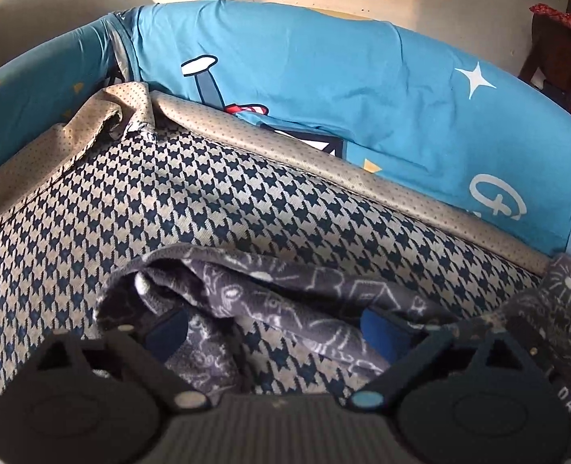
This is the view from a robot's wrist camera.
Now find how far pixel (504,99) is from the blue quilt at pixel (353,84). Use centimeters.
Close to 17.1 cm.
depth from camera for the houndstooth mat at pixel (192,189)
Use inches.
About 11.8 in from the camera.
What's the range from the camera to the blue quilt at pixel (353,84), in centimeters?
The camera is 29.3 cm from the blue quilt at pixel (353,84).
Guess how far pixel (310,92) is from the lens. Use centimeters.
Around 31.7 cm.
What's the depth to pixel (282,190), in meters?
That's 0.307 m.
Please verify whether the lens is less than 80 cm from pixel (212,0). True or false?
True
